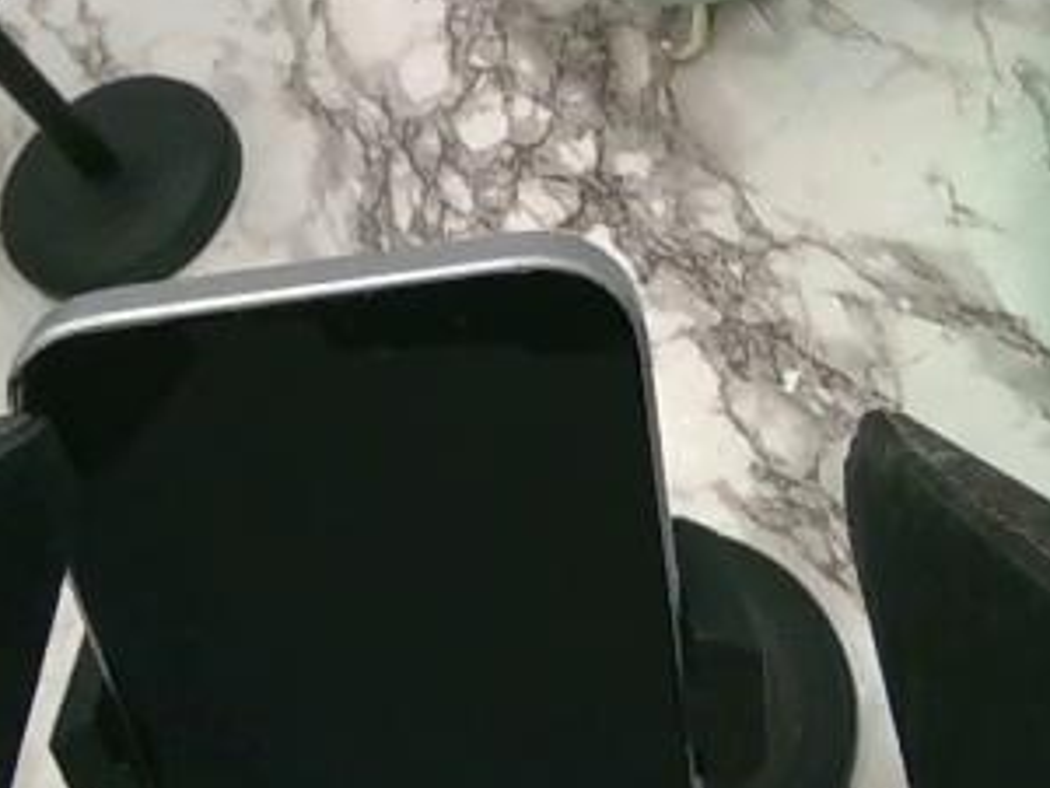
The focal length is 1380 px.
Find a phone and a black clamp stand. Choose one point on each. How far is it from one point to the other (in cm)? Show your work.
Phone: at (379, 597), depth: about 15.8 cm
Black clamp stand: at (131, 166), depth: about 58.5 cm
Difference across the image: about 16.5 cm
Depth difference = 58.5 - 15.8 = 42.7 cm
Straight-line distance = sqrt(difference across the image^2 + depth difference^2) = sqrt(16.5^2 + 42.7^2) = 45.8 cm
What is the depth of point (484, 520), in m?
0.153
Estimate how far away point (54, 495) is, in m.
0.143
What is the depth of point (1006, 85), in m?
0.502
